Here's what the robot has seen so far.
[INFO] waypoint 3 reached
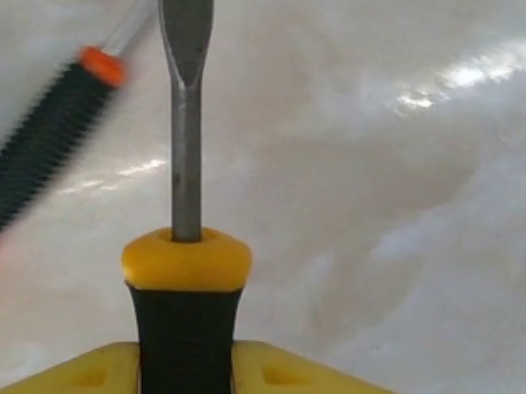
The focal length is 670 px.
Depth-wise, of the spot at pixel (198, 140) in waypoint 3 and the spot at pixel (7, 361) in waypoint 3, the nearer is the spot at pixel (198, 140) in waypoint 3.
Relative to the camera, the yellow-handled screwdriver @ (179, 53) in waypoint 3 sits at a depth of 8 centimetres.
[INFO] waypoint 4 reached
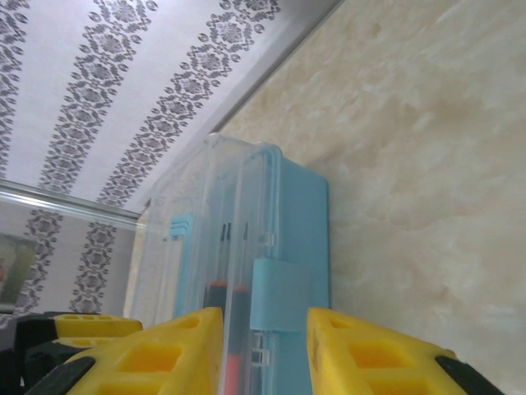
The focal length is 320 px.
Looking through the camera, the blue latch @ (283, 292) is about 22 centimetres away.
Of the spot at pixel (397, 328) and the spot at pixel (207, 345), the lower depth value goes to the spot at pixel (207, 345).
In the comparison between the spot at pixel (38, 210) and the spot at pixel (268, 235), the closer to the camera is the spot at pixel (268, 235).
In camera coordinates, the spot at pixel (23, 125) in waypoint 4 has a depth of 61 centimetres.
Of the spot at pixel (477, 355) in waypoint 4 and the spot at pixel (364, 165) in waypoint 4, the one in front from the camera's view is the spot at pixel (477, 355) in waypoint 4.
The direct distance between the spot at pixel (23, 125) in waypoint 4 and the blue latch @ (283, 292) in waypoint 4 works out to 64 centimetres.
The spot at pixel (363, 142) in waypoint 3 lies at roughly 14 centimetres from the camera.
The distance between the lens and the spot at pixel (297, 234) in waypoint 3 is 14 centimetres.
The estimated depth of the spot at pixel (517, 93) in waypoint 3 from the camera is 14 centimetres.
